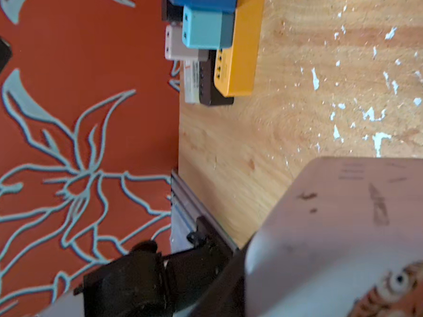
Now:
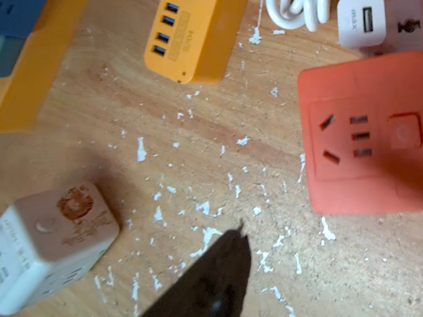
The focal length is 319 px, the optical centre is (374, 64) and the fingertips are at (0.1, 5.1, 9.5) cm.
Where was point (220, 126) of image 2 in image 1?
[368, 28]
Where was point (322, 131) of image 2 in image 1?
out of view
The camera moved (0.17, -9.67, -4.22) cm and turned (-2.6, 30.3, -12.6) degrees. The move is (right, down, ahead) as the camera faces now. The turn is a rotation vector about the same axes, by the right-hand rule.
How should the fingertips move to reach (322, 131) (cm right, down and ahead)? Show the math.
Match in image 1: out of view, so can't triangulate
Estimated depth ≈ 13.7 cm
Right of the camera ≈ -2.2 cm
Down from the camera ≈ 2.7 cm
Offset = (right, down, depth) - fingertips = (-2.2, 2.7, 13.7) - (0.1, 5.1, 9.5) = (-2.3, -2.4, 4.2) cm
Between the fingers? no
